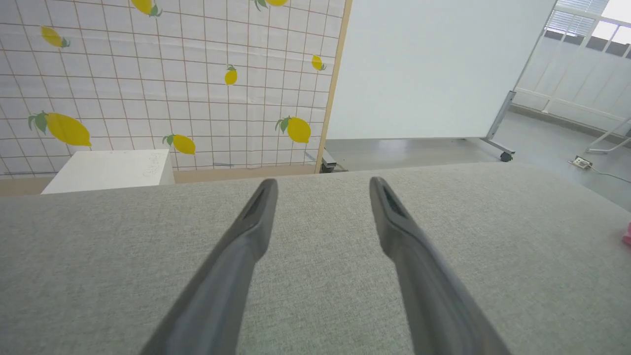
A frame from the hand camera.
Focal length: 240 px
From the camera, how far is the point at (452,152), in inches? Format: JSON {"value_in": 51.9}
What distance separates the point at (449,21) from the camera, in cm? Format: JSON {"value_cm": 94.3}
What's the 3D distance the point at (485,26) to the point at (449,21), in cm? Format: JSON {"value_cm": 21.3}
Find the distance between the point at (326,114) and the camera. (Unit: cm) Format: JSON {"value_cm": 78.3}
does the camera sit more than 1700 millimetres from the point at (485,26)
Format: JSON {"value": false}
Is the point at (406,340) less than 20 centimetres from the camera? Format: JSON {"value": true}
